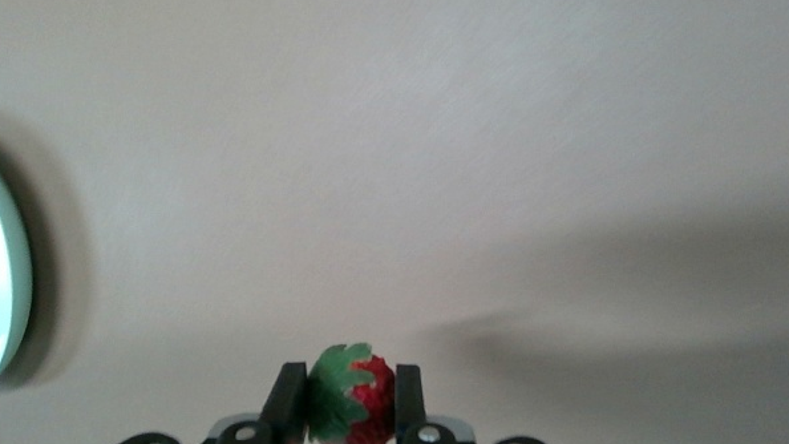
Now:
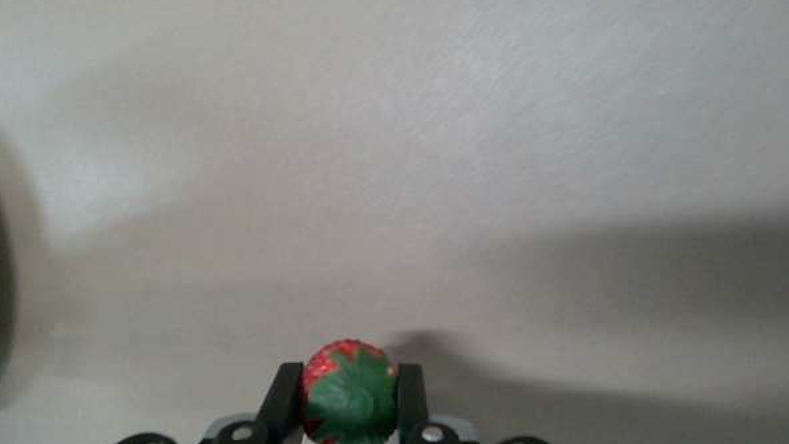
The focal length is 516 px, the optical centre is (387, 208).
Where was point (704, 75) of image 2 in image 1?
[598, 13]
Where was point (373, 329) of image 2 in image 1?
[382, 238]
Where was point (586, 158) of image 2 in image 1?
[526, 82]
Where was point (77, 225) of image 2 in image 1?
[117, 201]
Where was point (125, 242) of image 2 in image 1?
[163, 207]
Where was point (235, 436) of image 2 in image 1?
on the gripper
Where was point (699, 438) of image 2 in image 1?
[625, 270]
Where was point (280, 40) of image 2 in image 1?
[287, 24]
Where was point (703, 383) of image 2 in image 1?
[623, 230]
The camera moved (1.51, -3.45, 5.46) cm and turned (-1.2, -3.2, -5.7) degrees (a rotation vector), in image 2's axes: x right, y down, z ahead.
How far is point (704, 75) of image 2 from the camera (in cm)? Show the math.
Match in image 1: (598, 13)
Lens distortion: small
With the camera's turn undone = (598, 13) rotated by (1.2, 3.2, 5.7) degrees = (654, 19)
Parallax in y = 19 - 75 = -56 px
Pixels from centre = 19 - 208 = -189 px
Depth = (focal length * move down - pixels from centre * move ahead) / parallax = (516 * (-3.45) - (-189) * 5.46) / (-56) = (-1780.2 - (-1031.94)) / (-56) = -748.26 / (-56) = 13.4 cm
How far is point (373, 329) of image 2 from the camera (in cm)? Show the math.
Match in image 1: (382, 238)
Lens distortion: small
With the camera's turn undone = (382, 238) rotated by (1.2, 3.2, 5.7) degrees = (408, 228)
Parallax in y = 228 - 329 = -101 px
Pixels from centre = 228 - 208 = 20 px
Depth = (focal length * move down - pixels from centre * move ahead) / parallax = (516 * (-3.45) - 20 * 5.46) / (-101) = (-1780.2 - 109.2) / (-101) = -1889.4 / (-101) = 18.7 cm
